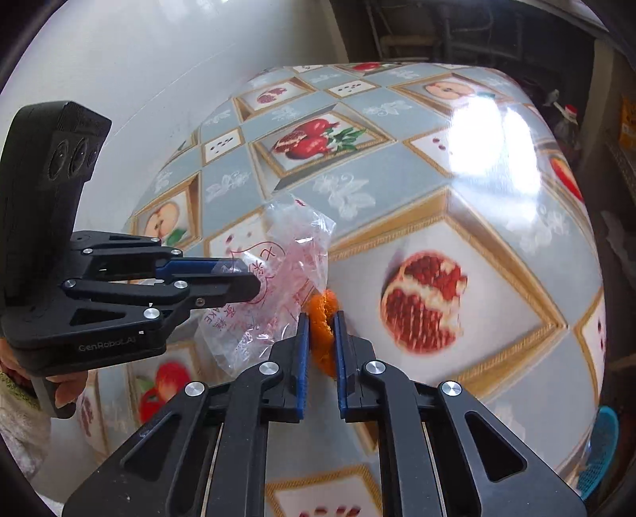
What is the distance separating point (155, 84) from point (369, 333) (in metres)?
0.517

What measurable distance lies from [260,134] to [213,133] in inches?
4.34

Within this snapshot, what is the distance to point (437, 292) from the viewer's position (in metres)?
0.130

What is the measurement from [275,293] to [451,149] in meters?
0.189

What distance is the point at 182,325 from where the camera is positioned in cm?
17.3

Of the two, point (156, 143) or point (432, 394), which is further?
point (156, 143)

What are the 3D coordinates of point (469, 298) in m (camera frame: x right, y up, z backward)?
(0.082, -0.021, -0.122)

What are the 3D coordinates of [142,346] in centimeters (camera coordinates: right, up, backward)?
(-7.2, -3.4, -7.3)

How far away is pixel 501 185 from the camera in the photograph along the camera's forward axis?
148 millimetres

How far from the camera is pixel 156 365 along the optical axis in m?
0.161

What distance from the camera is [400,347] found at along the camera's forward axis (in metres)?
0.123

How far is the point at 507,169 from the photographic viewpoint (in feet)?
0.500

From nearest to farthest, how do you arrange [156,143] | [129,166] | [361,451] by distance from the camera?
[361,451] < [129,166] < [156,143]

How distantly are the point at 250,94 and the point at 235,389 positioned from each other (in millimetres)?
487

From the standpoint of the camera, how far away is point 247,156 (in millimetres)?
265

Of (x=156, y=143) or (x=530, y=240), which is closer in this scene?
(x=530, y=240)

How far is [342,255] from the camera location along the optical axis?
0.161m
